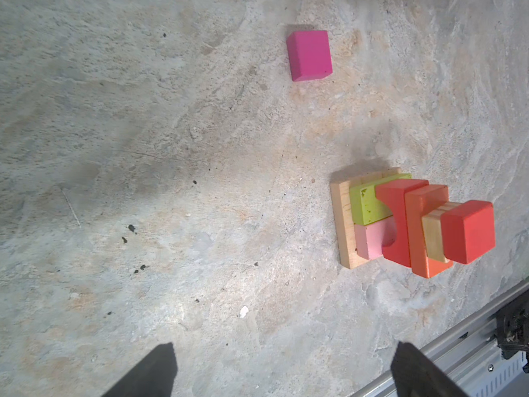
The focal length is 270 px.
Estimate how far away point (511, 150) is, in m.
0.36
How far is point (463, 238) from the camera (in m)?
0.16
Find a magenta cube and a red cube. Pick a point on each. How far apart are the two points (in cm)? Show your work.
Magenta cube: pixel (309, 55), depth ≈ 20.5 cm
Red cube: pixel (469, 232), depth ≈ 16.4 cm
Offset across the image ≈ 15.5 cm
Depth offset = 20.5 - 16.4 = 4.1 cm
Total distance = sqrt(offset across the image^2 + depth offset^2) = sqrt(15.5^2 + 4.1^2) = 16.0 cm
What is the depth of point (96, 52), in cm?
16.2
